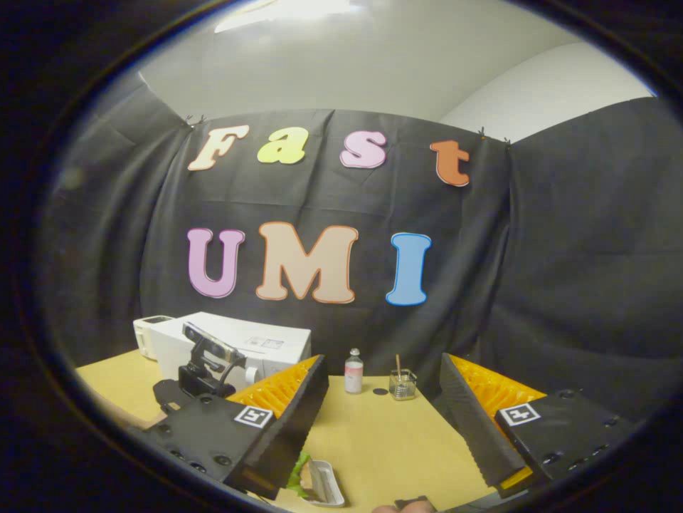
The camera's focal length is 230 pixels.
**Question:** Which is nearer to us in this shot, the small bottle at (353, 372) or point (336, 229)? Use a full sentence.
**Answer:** Between point (336, 229) and the small bottle at (353, 372), the nearer to the camera turns out to be the small bottle at (353, 372).

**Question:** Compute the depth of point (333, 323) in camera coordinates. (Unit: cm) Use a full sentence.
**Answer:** From the viewpoint of this photo, point (333, 323) is 81.9 cm away.

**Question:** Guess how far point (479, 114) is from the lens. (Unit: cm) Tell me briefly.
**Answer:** Point (479, 114) is at a depth of 121.4 cm.

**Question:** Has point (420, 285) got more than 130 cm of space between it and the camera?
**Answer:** No.

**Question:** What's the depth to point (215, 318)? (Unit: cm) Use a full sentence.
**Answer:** From the viewpoint of this photo, point (215, 318) is 70.1 cm away.

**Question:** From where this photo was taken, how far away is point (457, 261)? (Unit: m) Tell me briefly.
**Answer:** Along the camera's viewing axis, point (457, 261) is 0.806 m out.

